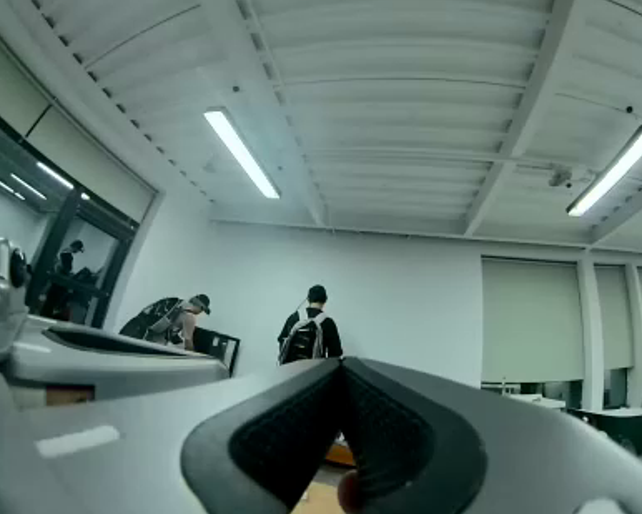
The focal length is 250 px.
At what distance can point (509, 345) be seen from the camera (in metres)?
2.395

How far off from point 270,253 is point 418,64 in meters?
2.839

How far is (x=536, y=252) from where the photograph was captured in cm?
256.6

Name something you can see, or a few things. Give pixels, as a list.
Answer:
- wooden table (315, 513)

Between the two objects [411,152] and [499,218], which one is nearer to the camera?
[411,152]

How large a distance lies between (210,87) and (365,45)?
1.263 meters

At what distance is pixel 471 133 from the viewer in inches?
62.86

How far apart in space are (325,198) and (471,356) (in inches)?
98.28

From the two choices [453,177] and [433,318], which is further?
[433,318]

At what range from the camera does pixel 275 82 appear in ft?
5.139

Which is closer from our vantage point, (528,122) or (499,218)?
(528,122)

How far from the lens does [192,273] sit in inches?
139.50

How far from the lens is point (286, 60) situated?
138.9 centimetres

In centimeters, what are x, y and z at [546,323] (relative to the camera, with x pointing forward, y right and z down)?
(233.2, 268.6, 86.3)

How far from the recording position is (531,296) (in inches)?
97.90

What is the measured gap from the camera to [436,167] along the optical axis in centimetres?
203.8

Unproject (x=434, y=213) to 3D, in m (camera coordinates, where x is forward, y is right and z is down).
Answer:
(2.770, 1.352, -0.506)

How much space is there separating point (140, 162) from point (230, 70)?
1.801 metres
